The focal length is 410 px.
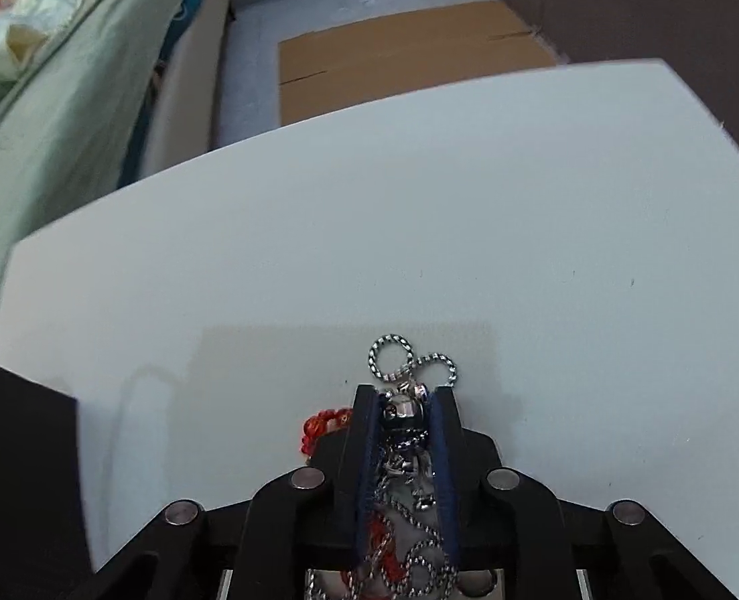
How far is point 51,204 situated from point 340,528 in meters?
0.367

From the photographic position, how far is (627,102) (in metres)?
0.162

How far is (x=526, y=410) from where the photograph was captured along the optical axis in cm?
12.2

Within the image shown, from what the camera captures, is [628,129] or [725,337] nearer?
[725,337]

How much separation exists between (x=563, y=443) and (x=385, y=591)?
7.3 centimetres

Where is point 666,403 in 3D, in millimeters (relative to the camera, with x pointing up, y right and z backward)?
(-36, 100, -111)

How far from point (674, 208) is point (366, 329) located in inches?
5.43

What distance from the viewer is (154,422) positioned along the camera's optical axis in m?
0.144

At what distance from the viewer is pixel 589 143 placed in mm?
156

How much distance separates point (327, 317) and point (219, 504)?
0.080m

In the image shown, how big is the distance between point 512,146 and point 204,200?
5.70 inches

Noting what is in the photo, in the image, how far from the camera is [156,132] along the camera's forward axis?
51.3 cm

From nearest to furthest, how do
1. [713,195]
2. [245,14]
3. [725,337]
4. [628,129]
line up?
1. [725,337]
2. [713,195]
3. [628,129]
4. [245,14]

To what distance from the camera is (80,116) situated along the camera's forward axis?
32.6 centimetres

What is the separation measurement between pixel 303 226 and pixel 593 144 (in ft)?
0.438

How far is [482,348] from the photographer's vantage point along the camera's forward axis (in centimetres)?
13.4

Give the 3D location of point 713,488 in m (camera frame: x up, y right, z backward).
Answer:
(-0.066, 0.116, -0.093)

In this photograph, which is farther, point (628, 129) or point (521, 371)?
point (628, 129)

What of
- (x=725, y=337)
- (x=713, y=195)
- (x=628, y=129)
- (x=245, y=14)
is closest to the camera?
(x=725, y=337)

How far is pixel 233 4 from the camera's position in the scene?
3.773 ft

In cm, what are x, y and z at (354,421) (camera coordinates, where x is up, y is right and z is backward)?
(-3.1, -0.4, -10.2)

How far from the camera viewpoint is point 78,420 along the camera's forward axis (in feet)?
0.494
